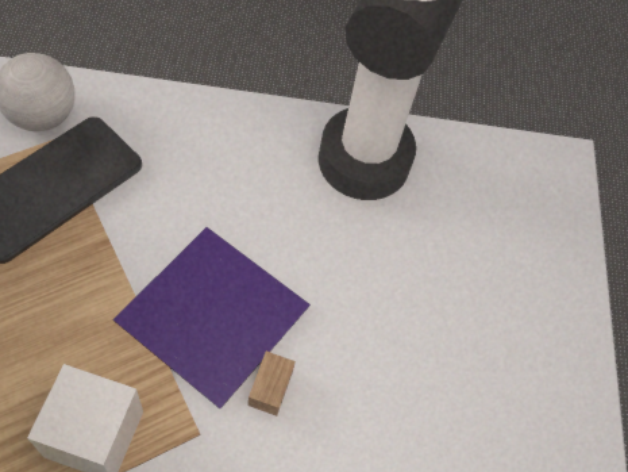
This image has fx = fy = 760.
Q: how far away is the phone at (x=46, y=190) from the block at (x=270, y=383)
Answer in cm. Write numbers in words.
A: twenty-five centimetres
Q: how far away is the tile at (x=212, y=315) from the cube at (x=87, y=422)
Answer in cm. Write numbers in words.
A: fourteen centimetres
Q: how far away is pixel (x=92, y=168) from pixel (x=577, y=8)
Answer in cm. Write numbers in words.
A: one hundred ninety centimetres
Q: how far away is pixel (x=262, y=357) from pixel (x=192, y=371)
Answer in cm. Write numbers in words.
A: five centimetres
